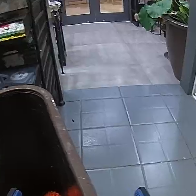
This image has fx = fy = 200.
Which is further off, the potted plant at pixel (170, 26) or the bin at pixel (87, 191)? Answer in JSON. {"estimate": "potted plant"}
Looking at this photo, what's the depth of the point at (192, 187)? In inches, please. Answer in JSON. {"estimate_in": 32.5}
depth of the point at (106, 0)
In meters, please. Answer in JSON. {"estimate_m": 3.917}
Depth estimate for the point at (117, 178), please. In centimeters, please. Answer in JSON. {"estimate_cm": 90.1}
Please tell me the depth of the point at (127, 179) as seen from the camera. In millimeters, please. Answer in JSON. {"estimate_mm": 895}
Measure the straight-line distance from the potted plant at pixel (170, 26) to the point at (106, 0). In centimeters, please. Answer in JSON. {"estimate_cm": 268.1}
